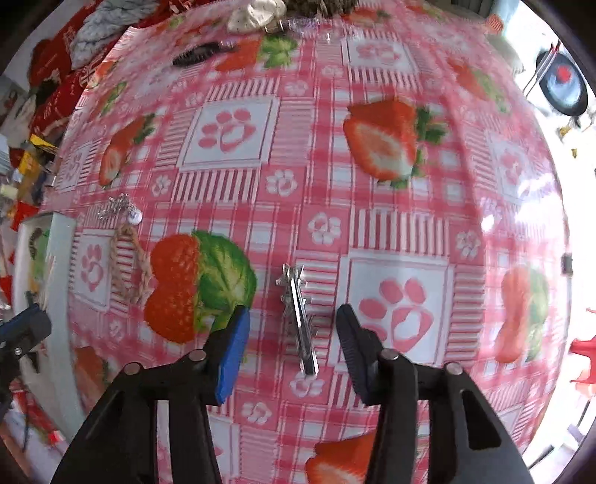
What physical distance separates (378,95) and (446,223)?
0.366 feet

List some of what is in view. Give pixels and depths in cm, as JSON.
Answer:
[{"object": "silver hair clip", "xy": [300, 317], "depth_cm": 12.0}]

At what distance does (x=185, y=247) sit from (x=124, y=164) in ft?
0.402

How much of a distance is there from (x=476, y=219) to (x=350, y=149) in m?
0.100

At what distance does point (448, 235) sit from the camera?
0.119 metres

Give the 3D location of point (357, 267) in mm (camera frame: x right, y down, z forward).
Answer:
(37, 8, 125)

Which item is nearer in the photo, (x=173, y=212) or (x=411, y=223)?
(x=411, y=223)

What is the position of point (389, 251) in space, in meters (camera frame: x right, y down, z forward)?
(0.056, -0.002, 0.123)

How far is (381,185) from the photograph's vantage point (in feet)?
0.425

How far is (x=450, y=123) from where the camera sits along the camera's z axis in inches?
5.05

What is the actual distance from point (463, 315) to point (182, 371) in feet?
0.505

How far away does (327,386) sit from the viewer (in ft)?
0.384

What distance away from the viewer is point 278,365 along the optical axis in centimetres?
12.3

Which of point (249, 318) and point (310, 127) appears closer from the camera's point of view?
point (249, 318)

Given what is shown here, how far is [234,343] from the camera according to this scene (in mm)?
86

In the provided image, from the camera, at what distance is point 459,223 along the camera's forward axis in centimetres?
11.9

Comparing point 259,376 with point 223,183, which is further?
point 223,183

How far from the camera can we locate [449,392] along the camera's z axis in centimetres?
5.0
